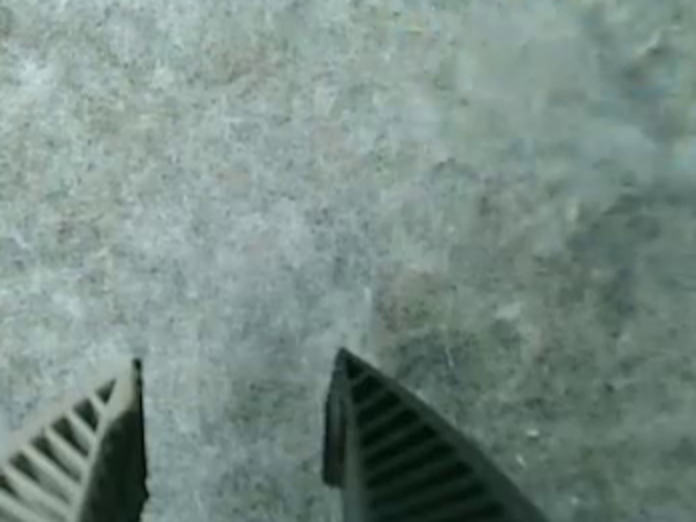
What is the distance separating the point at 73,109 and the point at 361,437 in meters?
0.094

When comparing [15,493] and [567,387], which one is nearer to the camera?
[15,493]

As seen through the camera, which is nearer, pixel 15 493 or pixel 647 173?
pixel 15 493

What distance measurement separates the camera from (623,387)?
152 mm

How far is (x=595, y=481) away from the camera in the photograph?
0.150m

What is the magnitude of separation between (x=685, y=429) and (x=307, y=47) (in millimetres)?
91

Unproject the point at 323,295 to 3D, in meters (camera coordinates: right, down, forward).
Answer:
(-0.004, 0.006, 0.160)

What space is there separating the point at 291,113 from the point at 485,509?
8.8 centimetres

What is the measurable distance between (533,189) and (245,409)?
0.063m

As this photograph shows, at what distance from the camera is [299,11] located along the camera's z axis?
169 mm

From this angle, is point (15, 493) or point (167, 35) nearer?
point (15, 493)

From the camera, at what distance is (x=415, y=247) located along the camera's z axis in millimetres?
159

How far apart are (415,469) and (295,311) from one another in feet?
0.185

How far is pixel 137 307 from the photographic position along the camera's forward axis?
0.163 metres

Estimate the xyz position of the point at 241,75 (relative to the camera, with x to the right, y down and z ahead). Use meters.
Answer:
(-0.020, -0.035, 0.168)

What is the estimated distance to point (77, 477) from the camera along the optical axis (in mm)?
101

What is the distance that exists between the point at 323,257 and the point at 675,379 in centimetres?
6.0

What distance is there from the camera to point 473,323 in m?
0.156

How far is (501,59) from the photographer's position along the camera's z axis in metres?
0.164

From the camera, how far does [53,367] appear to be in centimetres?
16.3

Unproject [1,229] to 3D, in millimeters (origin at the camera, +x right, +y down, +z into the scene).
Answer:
(-67, -6, 168)
